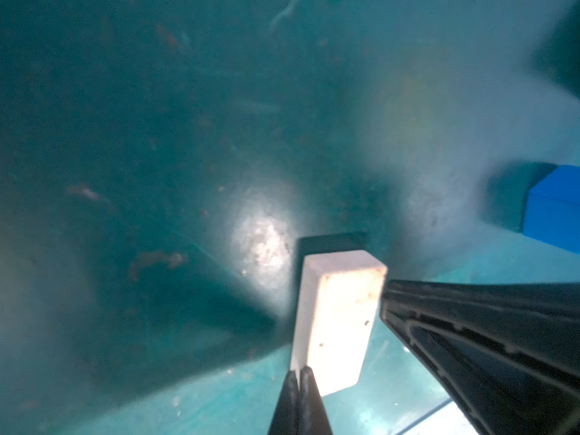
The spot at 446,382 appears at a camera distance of eighty-four millimetres.
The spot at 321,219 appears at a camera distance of eighty-nine millimetres.
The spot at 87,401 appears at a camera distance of seventy-seven millimetres.
